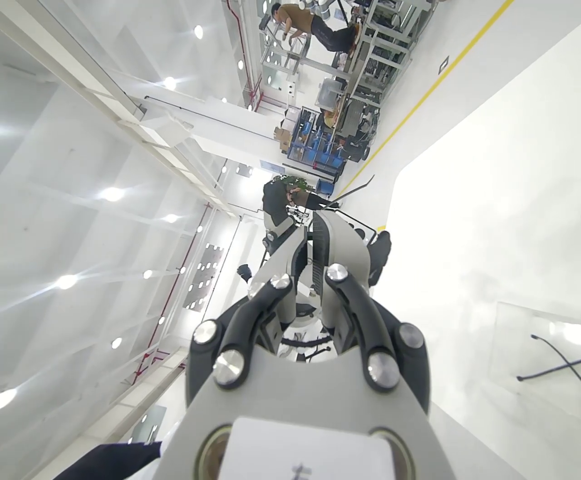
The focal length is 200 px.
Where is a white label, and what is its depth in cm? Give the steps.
Location: (263, 449)
Endpoints: (226, 448), (390, 448)
Span in the image = 390 - 226 = 164 px
Real span ~ 3.7 cm
Depth = focal length * real span / span in the image = 200 * 3.7 / 164 = 4.5 cm
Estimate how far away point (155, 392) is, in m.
4.670
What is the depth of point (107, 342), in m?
4.114
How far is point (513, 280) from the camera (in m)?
0.275
